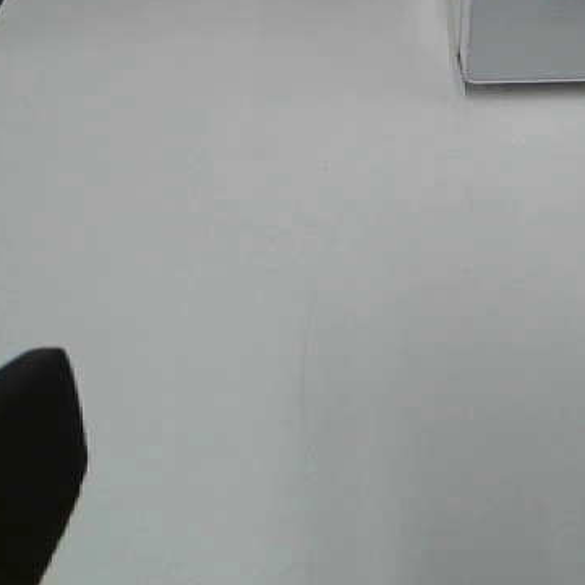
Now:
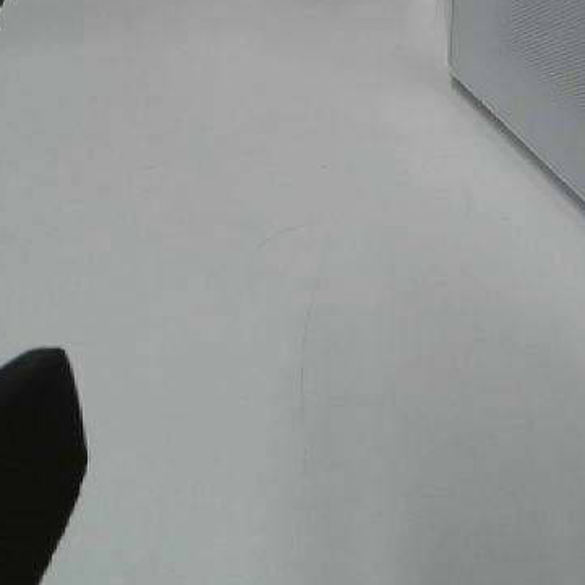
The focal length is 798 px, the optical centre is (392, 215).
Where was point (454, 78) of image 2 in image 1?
[462, 80]
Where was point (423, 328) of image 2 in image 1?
[425, 330]
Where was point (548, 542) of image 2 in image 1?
[550, 546]
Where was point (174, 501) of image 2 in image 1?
[173, 505]
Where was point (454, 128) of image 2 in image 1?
[456, 129]
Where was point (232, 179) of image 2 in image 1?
[232, 180]
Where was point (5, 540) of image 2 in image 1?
on the gripper
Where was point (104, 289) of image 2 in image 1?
[103, 290]
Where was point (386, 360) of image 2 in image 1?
[387, 363]
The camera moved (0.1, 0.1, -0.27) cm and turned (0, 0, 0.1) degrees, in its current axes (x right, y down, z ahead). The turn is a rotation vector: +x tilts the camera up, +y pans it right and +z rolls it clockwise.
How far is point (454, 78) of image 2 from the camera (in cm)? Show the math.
Match in image 1: (462, 80)
Lens distortion: small
Without the rotation = (462, 80) rotated by (0, 0, -0.1) degrees = (462, 80)
Shift in x = 462 − 454 = 8 px, too small to triangulate
Depth by eye ≈ 55.2 cm
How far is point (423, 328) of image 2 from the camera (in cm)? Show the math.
Match in image 1: (425, 330)
Lens distortion: small
Without the rotation = (425, 330) rotated by (0, 0, -0.1) degrees = (425, 330)
Shift in x = 425 − 423 = 2 px, too small to triangulate
Depth by eye ≈ 42.2 cm
